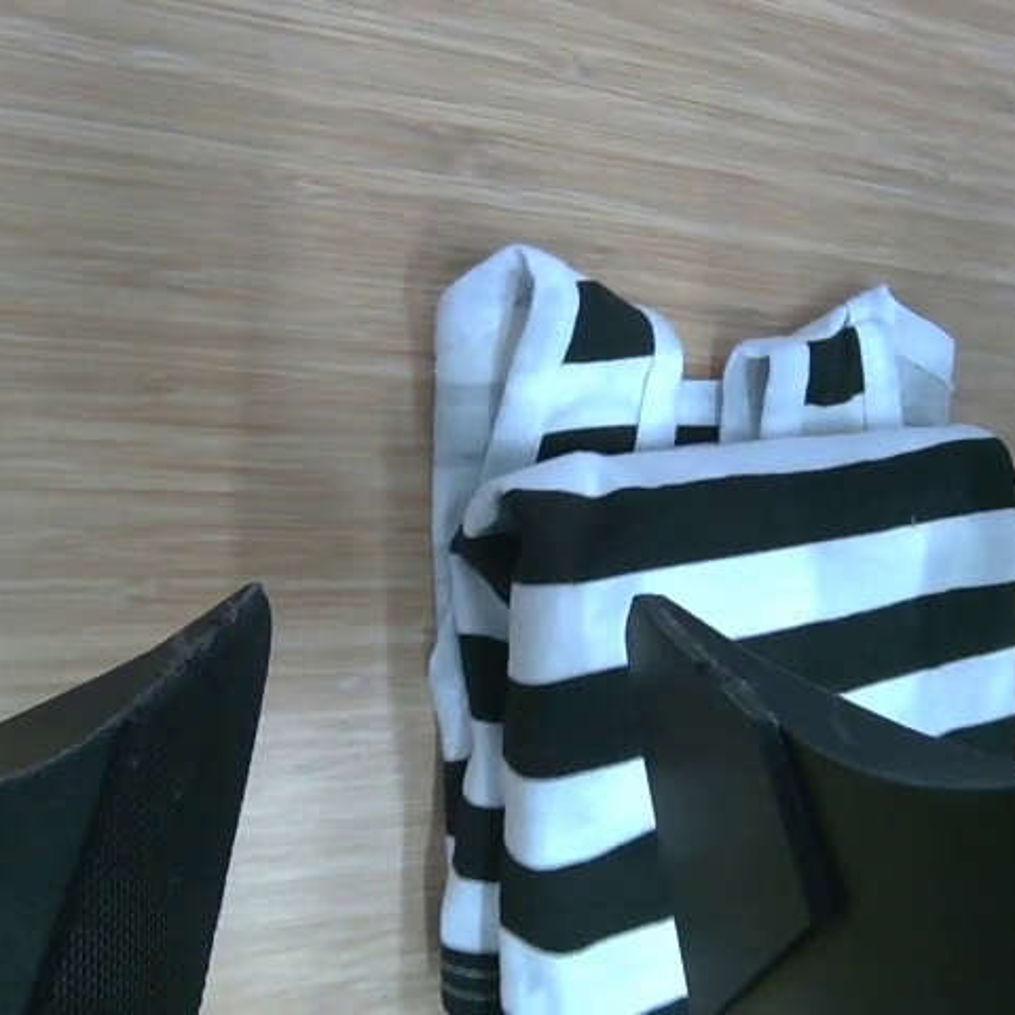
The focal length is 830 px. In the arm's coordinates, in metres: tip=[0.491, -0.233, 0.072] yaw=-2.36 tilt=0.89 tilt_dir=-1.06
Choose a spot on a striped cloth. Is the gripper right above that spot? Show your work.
Striped cloth: pixel (855, 548)
Spot straight below the gripper: (386, 581)
Gap right in the picture: about 0.107 m
Gap up in the picture: about 0.007 m
Picture right, in the arm's axes = (cos(yaw), sin(yaw)) = (cos(-2.36), sin(-2.36)) = (-0.710, -0.704)
Picture up, in the arm's axes = (-sin(yaw), cos(yaw)) = (0.704, -0.710)
Move = gap right * picture right + gap up * picture up = 0.107 * (-0.710, -0.704) + 0.007 * (0.704, -0.710) = (-0.071, -0.080) m
Target = tip + move = (0.491, -0.233) + (-0.071, -0.080) = (0.420, -0.313) m
Distance to move = sqrt((-0.071)^2 + (-0.080)^2) = 0.107 m
Lined up (within 0.02 m)? 0.107 >= 0.02, so no
